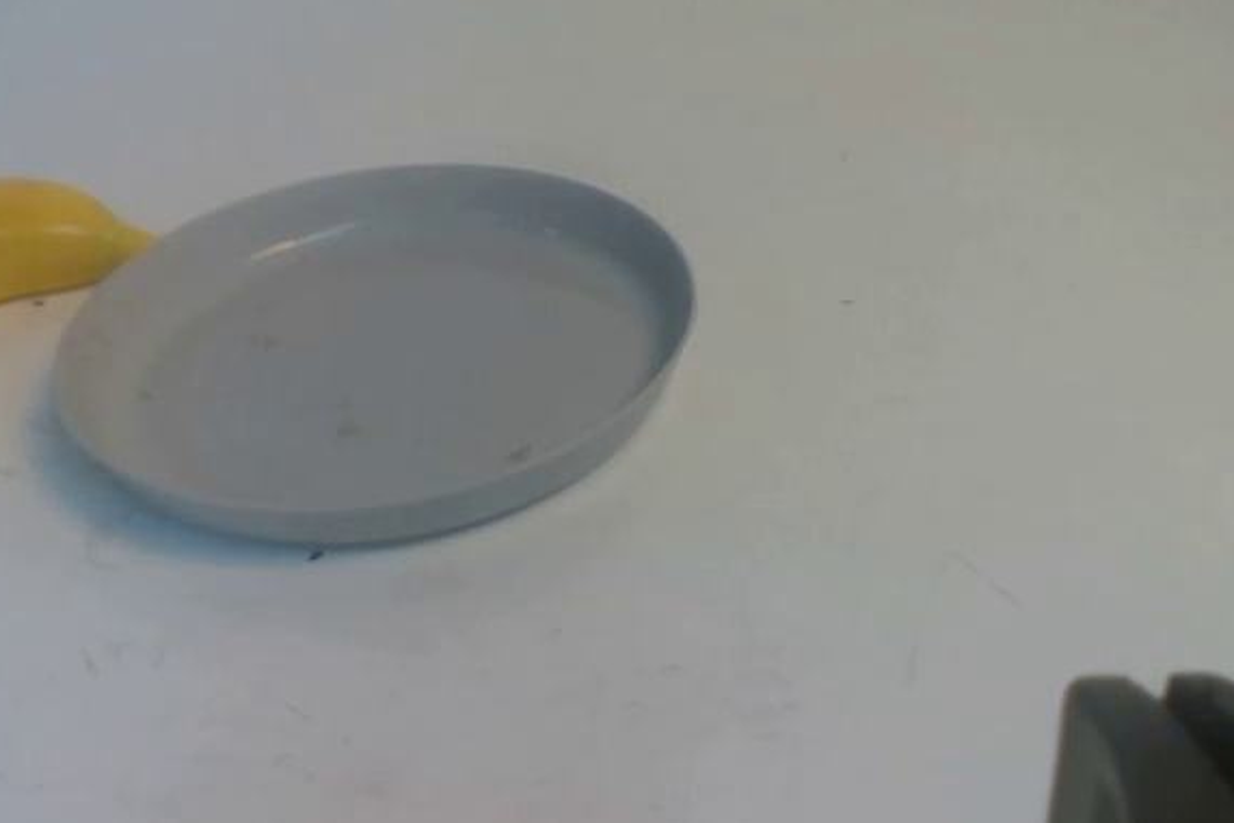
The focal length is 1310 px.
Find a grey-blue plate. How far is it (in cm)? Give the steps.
Pixel: (385, 346)
Edges: (53, 393), (691, 322)
Size in pixels = sqrt((691 - 53)^2 + (393 - 322)^2) = 642 px
Real size: about 19.1 cm
Distance = focal length * real size / size in pixels = 1310 * 19.1 / 642 = 39.0 cm
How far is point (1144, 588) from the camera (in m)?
0.335
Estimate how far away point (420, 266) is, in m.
0.459
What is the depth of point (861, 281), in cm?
45.3
